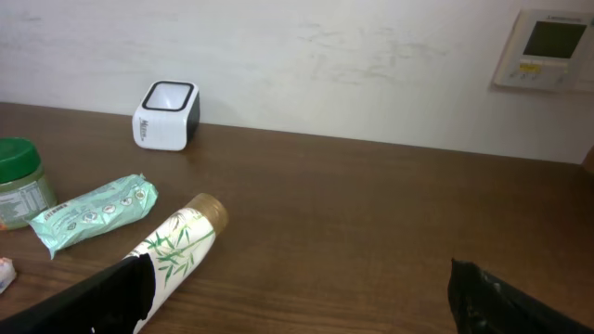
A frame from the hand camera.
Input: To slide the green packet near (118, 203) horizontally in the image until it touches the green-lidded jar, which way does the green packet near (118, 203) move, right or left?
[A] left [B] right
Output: [A]
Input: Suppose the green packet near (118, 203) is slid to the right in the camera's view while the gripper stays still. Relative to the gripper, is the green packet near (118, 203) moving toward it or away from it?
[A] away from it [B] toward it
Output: [B]
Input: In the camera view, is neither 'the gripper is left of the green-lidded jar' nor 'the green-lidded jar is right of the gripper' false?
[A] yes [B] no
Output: [B]
